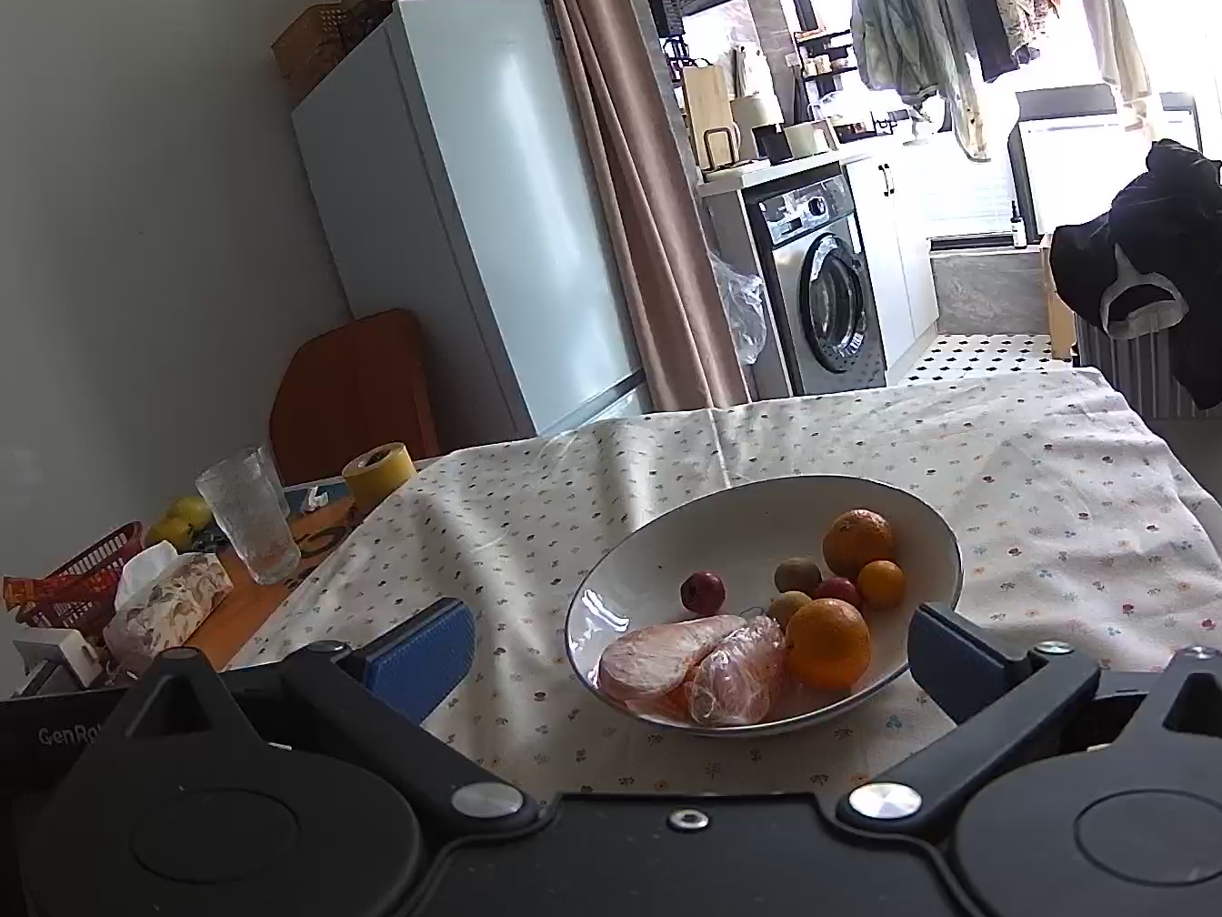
Is the orange at (827, 637) less than 9 cm wide from edge to edge?
Answer:
Yep
Seen from the camera, does the orange at (827, 637) appear farther or closer than the white bowl at (736, 534)?
Answer:
closer
With the wrist camera held in place, toward which side should the orange at (827, 637) be moved to centre it horizontally in the image?
Answer:
left
camera frame: the location of the orange at (827, 637) relative to the red fruit at (701, 591), as left/right, up/down, forward/back distances? [cm] Positive means right and up and forward.
Answer:
(5.3, -0.1, -9.1)
